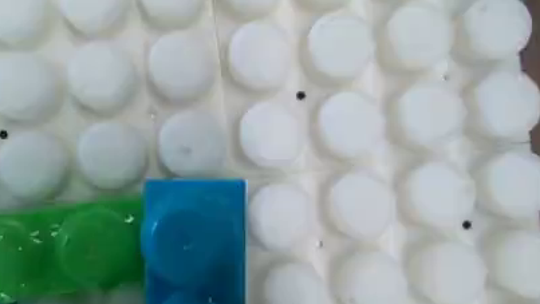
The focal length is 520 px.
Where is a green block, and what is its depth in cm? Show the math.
Pixel: (60, 249)
Edge pixels: (46, 209), (56, 294)
Size in the image = sqrt((56 - 46)^2 + (294 - 209)^2) = 86 px
True size ≈ 2.8 cm
Depth = focal length * true size / size in the image = 520 * 2.8 / 86 = 16.9 cm
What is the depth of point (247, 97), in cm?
21.0
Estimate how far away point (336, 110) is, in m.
0.20
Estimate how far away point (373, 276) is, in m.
0.20
